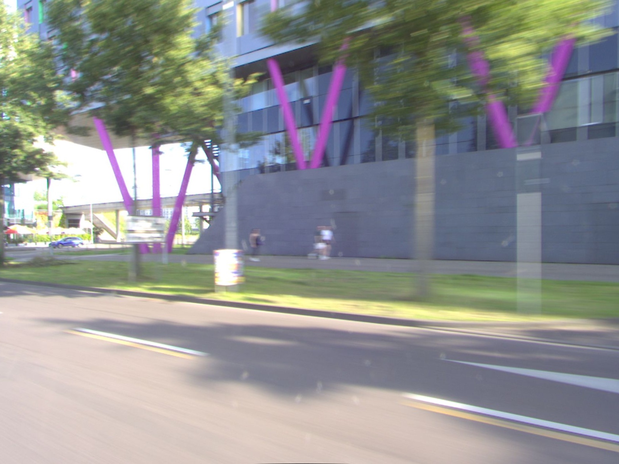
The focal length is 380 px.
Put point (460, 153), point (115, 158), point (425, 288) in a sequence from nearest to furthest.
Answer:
point (425, 288), point (460, 153), point (115, 158)

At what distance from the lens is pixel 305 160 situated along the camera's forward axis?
22712 millimetres

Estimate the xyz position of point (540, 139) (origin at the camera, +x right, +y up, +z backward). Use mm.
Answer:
(4142, 1592, -6950)

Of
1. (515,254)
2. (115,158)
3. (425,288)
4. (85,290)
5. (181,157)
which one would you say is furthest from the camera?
(115,158)

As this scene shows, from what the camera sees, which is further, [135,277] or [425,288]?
[135,277]

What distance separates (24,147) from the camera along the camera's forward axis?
1784 cm

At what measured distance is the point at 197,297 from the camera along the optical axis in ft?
31.0

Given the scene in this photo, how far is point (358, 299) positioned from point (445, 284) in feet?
11.7

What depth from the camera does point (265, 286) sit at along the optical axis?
1145 centimetres

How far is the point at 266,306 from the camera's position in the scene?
8278 millimetres

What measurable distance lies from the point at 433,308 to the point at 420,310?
0.32m

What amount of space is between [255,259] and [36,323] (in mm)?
13229

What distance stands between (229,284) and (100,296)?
3.66 m

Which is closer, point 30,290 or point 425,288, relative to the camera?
point 425,288

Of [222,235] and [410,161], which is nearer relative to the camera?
[410,161]

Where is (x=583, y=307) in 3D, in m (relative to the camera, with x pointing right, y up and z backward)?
(5.48, -1.46, -7.71)

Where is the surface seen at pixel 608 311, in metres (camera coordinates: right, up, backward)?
(5.65, -1.44, -7.28)

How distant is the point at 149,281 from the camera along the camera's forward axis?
12.6 metres

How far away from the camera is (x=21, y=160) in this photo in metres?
21.2

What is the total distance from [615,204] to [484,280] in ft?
26.1

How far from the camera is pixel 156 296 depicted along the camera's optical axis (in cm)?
1007

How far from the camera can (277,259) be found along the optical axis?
68.7ft

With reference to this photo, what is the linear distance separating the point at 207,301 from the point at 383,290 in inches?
188
